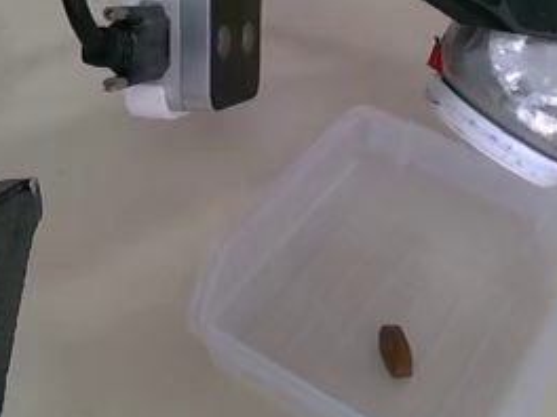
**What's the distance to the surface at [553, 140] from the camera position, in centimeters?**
approximately 20.1 cm

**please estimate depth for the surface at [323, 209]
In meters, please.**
approximately 0.320 m

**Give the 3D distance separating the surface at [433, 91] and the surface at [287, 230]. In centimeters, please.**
approximately 10.8 cm

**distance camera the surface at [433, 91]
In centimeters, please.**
approximately 21.5 cm

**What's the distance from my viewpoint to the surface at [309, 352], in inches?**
approximately 10.7 in

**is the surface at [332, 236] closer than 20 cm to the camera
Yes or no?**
no

